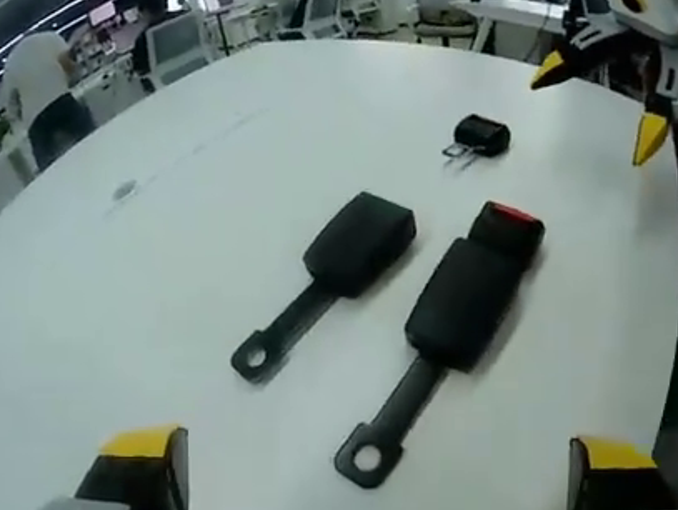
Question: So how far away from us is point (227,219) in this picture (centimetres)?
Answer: ~30.7 cm

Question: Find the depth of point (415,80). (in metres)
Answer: ~0.508 m

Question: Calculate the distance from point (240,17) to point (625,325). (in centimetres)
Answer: ~401.1 cm

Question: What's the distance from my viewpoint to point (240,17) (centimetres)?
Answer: ~301.5 cm

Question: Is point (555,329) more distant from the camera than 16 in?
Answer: no

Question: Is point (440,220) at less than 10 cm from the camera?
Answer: no

